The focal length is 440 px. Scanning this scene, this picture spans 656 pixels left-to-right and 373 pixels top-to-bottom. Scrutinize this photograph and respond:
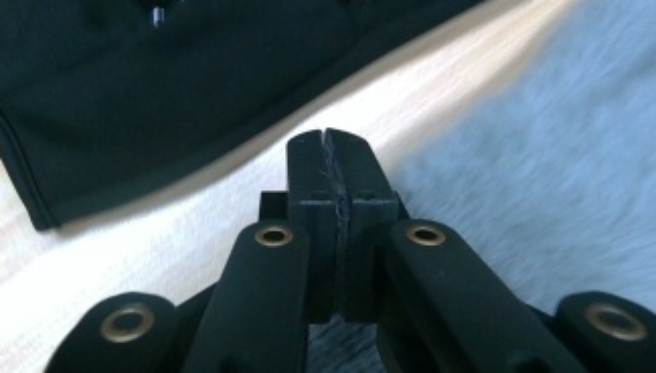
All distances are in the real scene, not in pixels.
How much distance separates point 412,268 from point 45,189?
0.104 meters

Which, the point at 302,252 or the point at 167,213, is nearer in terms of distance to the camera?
the point at 302,252

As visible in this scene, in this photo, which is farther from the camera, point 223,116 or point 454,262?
point 223,116

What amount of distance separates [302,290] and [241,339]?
1.3 cm

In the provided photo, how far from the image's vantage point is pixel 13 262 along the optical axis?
4.88 inches

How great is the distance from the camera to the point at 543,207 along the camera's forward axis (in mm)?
135

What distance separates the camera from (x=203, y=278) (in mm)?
125

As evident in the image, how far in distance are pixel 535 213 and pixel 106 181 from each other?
0.409 ft

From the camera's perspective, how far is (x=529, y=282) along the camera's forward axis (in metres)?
0.129

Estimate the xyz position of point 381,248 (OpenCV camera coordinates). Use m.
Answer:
(0.010, 0.011, 0.082)

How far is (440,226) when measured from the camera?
0.084 meters

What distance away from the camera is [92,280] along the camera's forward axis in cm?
12.4

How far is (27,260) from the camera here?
0.408ft

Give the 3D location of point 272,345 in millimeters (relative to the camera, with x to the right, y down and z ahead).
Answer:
(-7, 20, 54)

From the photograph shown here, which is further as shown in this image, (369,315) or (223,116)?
(223,116)

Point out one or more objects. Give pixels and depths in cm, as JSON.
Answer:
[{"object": "fluffy grey mitten", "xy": [594, 177], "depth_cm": 13.8}, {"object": "black glove", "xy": [169, 63], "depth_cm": 12.4}]

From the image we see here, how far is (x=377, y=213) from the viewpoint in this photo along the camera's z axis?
8.5cm

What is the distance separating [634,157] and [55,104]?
172 millimetres
